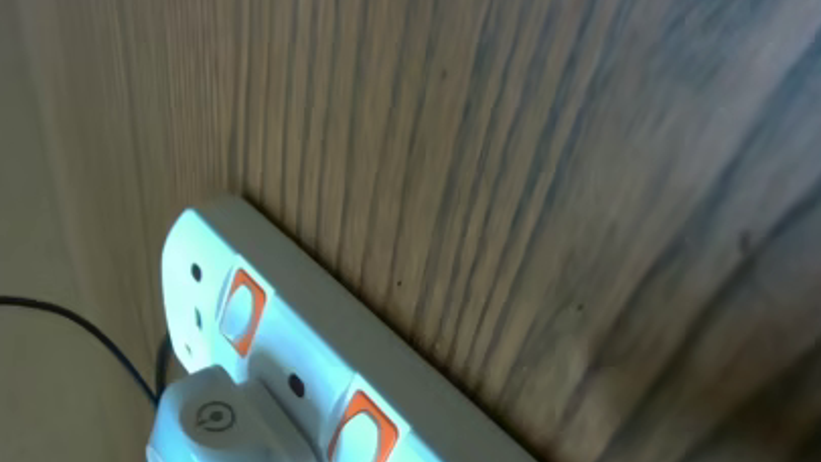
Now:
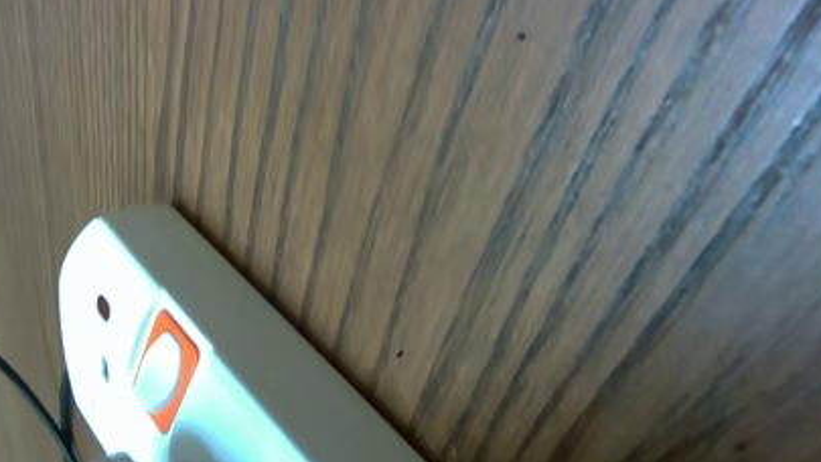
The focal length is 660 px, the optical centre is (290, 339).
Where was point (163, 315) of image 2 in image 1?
[239, 272]
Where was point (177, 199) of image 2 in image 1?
[245, 191]
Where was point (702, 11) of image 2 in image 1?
[527, 60]
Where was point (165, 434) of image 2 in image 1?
[244, 356]
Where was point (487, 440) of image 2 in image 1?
[455, 334]
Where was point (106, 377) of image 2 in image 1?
[199, 326]
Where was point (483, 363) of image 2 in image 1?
[448, 281]
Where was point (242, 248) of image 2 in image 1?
[293, 222]
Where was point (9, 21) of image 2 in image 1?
[108, 63]
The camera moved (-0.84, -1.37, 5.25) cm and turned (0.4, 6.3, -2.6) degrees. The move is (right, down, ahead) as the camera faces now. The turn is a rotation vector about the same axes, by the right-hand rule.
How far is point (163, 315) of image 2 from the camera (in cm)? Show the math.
Same point in image 1: (239, 272)
Lens distortion: small
With the camera's turn undone = (239, 272) rotated by (-0.4, -6.3, 2.6) degrees = (168, 272)
Parallax in y = 272 − 315 = -43 px
Pixels from centre = 272 − 339 = -67 px
Depth = (focal length × move down − pixels from centre × move ahead) ÷ parallax = (660 × (-1.37) − (-67) × 5.25) ÷ (-43) = (-904.2 − (-351.75)) ÷ (-43) = -552.45 ÷ (-43) = 12.8 cm
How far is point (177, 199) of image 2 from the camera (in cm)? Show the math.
Same point in image 1: (245, 191)
Lens distortion: small
With the camera's turn undone = (245, 191) rotated by (-0.4, -6.3, 2.6) degrees = (178, 190)
Parallax in y = 190 − 199 = -9 px, too small to triangulate
Depth ≈ 15.5 cm
